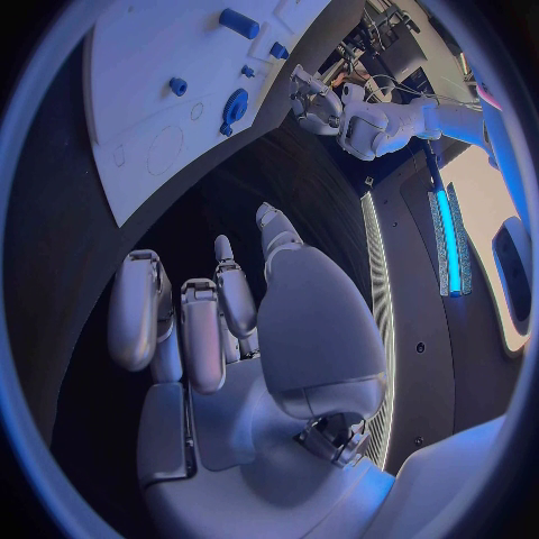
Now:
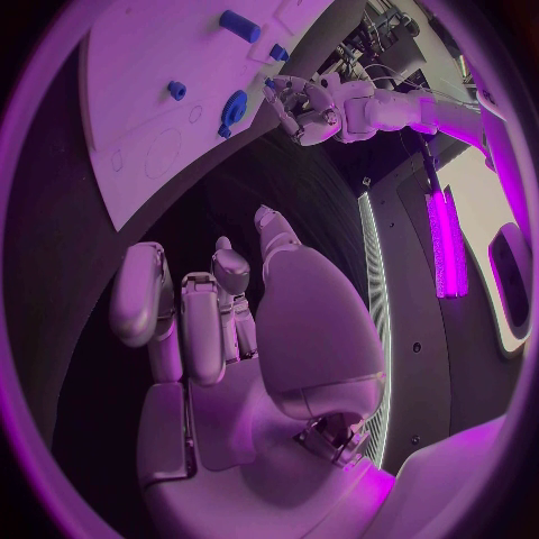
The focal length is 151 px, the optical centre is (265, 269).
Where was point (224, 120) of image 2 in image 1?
[225, 118]
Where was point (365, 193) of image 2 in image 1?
[368, 193]
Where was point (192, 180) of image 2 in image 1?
[194, 178]
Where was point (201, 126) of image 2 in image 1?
[203, 123]
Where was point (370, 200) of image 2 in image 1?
[372, 200]
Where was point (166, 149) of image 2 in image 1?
[168, 146]
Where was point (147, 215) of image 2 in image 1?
[149, 212]
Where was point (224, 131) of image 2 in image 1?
[225, 130]
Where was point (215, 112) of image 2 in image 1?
[216, 110]
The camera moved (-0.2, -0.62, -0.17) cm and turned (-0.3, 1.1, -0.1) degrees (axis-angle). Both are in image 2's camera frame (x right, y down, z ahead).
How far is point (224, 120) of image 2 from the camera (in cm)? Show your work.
Match in image 1: (225, 118)
Lens distortion: too large to triangulate
Depth by eye ≈ 21.5 cm
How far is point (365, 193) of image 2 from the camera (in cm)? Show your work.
Match in image 1: (368, 193)
Lens distortion: too large to triangulate
Depth by eye ≈ 267.0 cm
